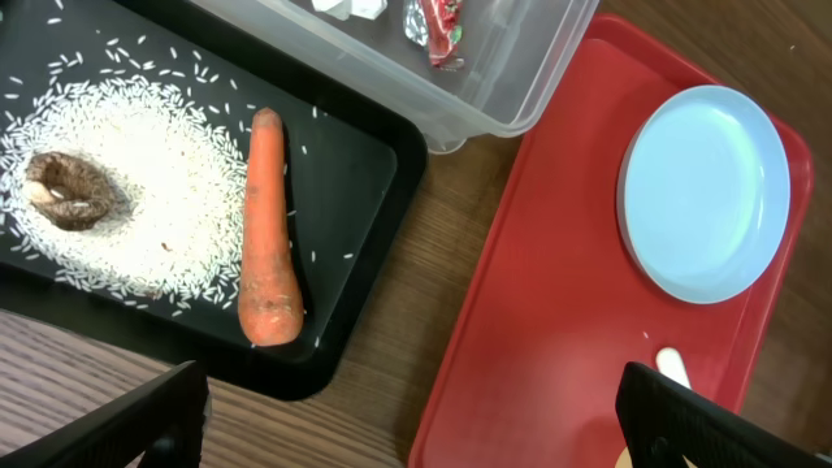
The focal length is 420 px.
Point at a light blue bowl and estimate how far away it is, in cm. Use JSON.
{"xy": [703, 180], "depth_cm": 37.7}
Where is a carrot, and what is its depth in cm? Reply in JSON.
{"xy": [269, 291], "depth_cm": 24.7}
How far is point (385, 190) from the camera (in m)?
0.30
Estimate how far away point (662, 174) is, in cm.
36.3
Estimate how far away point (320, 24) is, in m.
0.19
